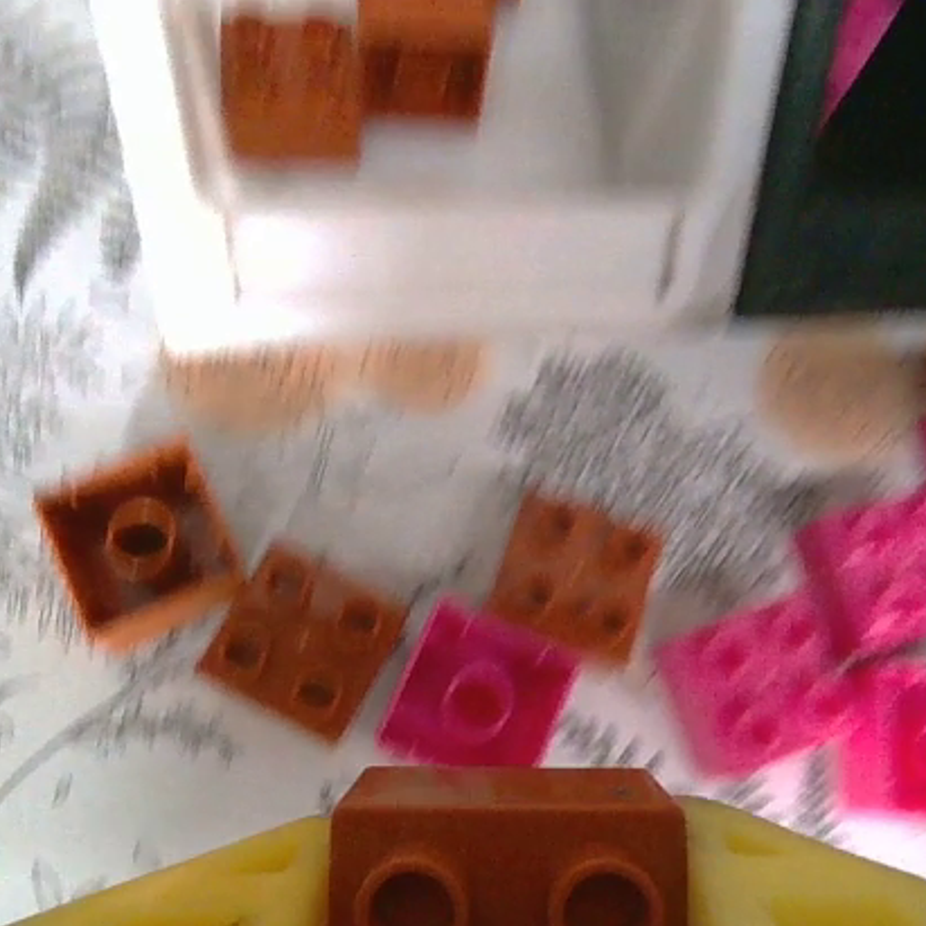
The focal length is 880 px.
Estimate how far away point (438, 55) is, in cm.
21.0
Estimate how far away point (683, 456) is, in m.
0.216
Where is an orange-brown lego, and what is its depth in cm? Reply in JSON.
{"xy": [138, 541], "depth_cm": 17.5}
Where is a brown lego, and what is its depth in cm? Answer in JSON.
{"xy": [309, 636], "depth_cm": 17.2}
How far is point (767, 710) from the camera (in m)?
0.177
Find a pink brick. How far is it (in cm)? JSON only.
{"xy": [485, 688], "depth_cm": 17.3}
